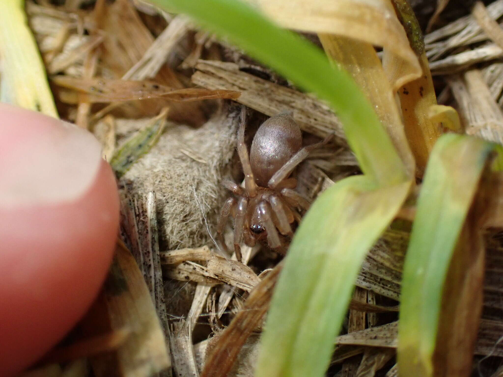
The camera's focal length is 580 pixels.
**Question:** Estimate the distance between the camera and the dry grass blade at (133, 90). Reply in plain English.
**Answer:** That's 32 mm.

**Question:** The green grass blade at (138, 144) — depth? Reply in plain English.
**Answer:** Close to 32 mm.

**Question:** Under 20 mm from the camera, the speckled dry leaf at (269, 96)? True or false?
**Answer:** False.

